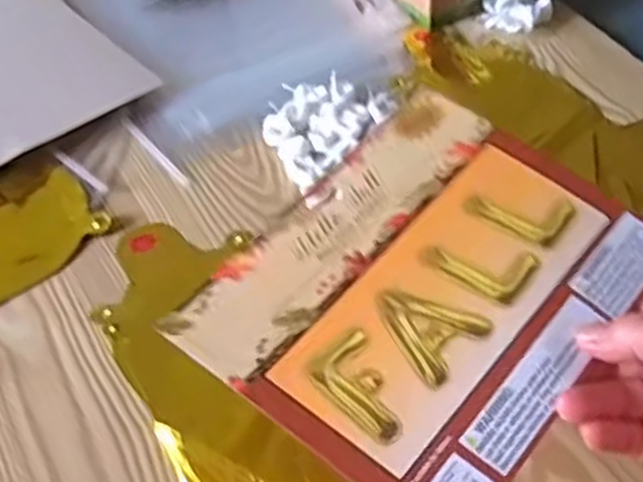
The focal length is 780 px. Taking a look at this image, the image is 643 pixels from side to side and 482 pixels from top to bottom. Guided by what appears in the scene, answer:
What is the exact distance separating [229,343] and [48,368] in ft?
0.542

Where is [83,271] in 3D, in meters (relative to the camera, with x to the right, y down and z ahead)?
(-0.145, 0.019, 0.507)

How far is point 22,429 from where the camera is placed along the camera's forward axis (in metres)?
0.438

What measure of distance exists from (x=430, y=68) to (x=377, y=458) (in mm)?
388

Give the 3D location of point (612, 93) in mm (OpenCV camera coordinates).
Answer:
(228, -116, 594)

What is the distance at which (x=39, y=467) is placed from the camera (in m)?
0.423

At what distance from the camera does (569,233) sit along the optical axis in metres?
0.369

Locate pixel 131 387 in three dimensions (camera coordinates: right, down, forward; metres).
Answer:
(-0.103, 0.082, 0.447)

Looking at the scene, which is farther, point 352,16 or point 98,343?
point 352,16

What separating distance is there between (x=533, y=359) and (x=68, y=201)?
0.341m

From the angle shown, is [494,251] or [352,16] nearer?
[494,251]

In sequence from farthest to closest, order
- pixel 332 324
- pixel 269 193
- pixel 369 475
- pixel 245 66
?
pixel 245 66 → pixel 269 193 → pixel 332 324 → pixel 369 475

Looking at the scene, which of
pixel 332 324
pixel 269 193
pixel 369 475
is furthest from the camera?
pixel 269 193

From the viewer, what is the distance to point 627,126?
564 millimetres

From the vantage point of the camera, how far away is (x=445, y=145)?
0.403 metres

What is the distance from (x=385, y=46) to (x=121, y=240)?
270 mm

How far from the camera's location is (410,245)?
1.211 ft

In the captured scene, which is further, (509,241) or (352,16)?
(352,16)

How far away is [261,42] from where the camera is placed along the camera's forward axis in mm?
653

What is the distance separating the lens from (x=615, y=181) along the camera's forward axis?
1.775ft

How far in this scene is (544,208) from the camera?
37.3 centimetres

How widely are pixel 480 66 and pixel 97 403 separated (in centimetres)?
38.3

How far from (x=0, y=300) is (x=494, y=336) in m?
0.310
